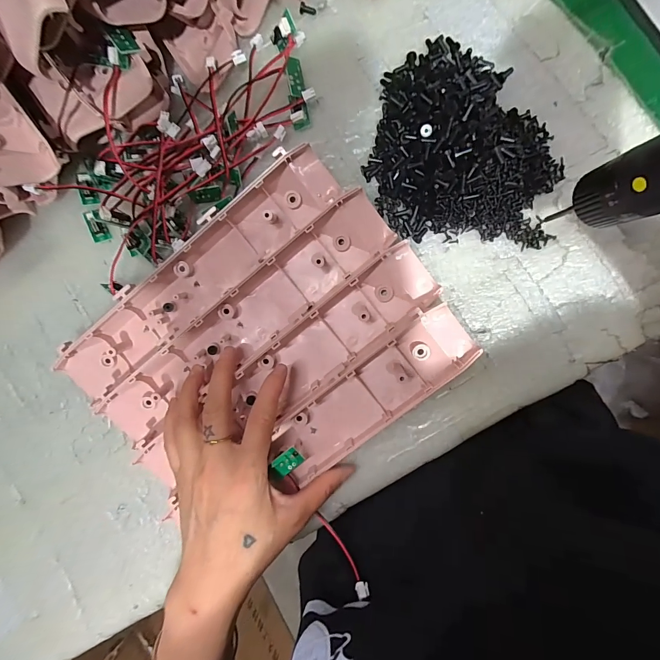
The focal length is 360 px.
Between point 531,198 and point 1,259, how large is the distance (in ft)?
1.479

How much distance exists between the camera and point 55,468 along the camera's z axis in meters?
0.325

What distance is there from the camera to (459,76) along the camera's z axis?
9.84 inches

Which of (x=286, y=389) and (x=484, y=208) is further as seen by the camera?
(x=286, y=389)

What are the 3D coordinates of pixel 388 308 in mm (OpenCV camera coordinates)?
(45, -17, 271)

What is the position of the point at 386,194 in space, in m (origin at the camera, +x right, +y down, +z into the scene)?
(0.043, -0.103, 0.271)

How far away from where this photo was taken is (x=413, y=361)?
26.8cm

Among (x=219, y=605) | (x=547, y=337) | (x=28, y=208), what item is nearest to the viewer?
(x=219, y=605)

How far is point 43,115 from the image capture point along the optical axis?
260mm

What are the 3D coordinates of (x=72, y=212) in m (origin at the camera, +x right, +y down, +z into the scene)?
(-0.237, -0.108, 0.327)

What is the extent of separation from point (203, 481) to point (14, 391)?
243 mm

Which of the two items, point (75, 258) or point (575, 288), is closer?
point (575, 288)

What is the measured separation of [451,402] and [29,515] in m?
0.397

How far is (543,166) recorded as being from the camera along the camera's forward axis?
251 mm

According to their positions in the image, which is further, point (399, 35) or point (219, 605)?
point (399, 35)

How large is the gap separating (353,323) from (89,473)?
0.908 ft

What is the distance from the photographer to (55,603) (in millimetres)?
327

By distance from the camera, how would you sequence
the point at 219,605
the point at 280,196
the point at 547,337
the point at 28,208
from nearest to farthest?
the point at 219,605 < the point at 547,337 < the point at 280,196 < the point at 28,208

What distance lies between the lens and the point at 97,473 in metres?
0.322

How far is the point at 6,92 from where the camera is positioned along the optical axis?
235 mm

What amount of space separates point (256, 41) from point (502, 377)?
32.3 cm

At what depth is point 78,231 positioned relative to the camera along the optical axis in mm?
337

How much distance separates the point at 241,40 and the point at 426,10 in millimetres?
144
